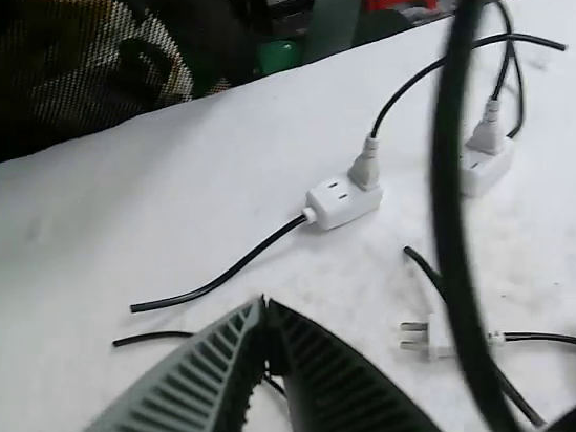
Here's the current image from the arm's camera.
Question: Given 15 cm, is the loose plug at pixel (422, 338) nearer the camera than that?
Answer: No.

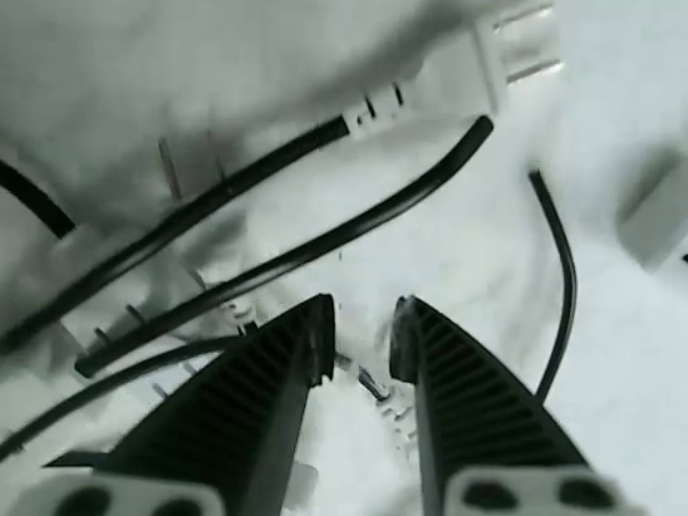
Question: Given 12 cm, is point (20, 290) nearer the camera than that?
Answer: No.

